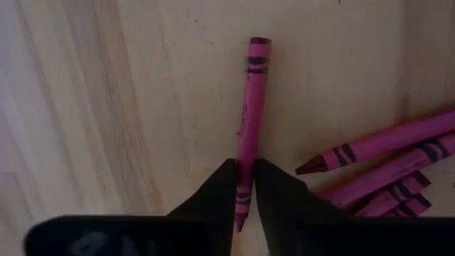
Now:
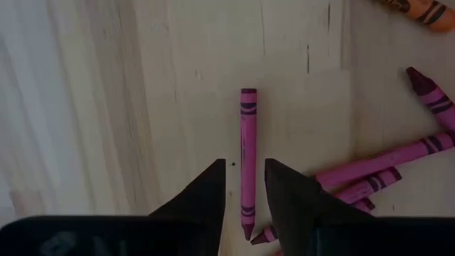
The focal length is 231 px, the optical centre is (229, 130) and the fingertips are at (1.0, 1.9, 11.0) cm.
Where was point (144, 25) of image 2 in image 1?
out of view
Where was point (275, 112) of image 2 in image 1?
[294, 64]
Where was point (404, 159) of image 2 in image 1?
out of view
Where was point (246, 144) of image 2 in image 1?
[248, 112]
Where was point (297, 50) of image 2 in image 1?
out of view
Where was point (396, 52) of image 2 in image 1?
out of view
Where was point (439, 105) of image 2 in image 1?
out of view
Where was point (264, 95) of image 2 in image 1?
[280, 44]
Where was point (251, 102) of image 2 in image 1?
[262, 56]
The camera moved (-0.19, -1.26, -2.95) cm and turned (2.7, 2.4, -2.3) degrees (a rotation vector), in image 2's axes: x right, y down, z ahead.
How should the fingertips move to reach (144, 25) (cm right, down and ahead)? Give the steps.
Match in image 1: out of view, so can't triangulate
Depth by eye: about 12.6 cm
Right of the camera = (x - centre x) * depth / focal length = (144 - 229) * 12.6 / 231 = -4.6 cm
Down from the camera = (y - centre y) * depth / focal length = (25 - 130) * 12.6 / 231 = -5.7 cm
From the fingertips = (right, down, depth) - fingertips = (-4.6, -5.7, 12.6) - (1.0, 1.9, 11.0) = (-5.6, -7.6, 1.6) cm
Between the fingers? no
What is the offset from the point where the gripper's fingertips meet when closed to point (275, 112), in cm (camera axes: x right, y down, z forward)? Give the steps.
Match in image 1: (294, 64)
Lens distortion: small
Without the rotation = (294, 64) rotated by (-2.7, -2.4, 2.3) degrees = (285, 79)
Disparity in y = 79 - 112 = -33 px
Pixels from centre = 79 - 130 = -51 px
Depth = (focal length * move down - pixels from centre * move ahead) / disparity = (231 * (-1.26) - (-51) * (-2.95)) / (-33) = (-291.06 - 150.45) / (-33) = -441.51 / (-33) = 13.4 cm
Right of the camera = (x - centre x) * depth / focal length = (275 - 229) * 13.4 / 231 = 2.7 cm
Down from the camera = (y - centre y) * depth / focal length = (112 - 130) * 13.4 / 231 = -1.0 cm
From the fingertips = (right, down, depth) - fingertips = (2.7, -1.0, 13.4) - (1.0, 1.9, 11.0) = (1.7, -2.9, 2.4) cm
Between the fingers? no
